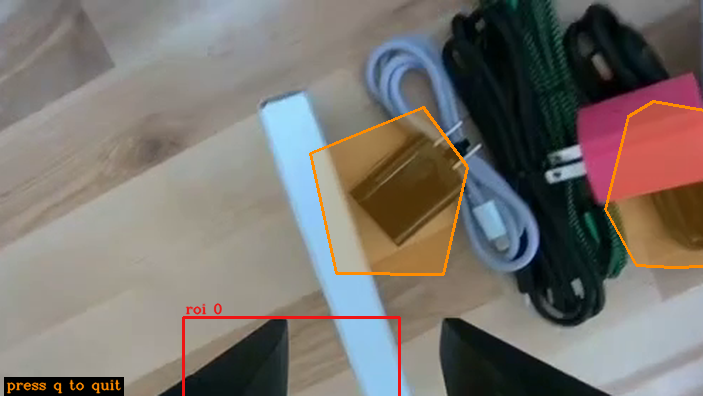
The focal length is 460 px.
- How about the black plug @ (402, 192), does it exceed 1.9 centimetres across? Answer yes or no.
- yes
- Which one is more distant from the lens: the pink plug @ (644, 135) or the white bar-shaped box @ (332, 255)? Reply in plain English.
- Looking at the pink plug @ (644, 135) and the white bar-shaped box @ (332, 255), the one further back is the pink plug.
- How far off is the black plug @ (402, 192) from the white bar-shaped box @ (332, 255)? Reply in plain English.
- The real-world distance between the white bar-shaped box @ (332, 255) and the black plug @ (402, 192) is approximately 6.3 centimetres.
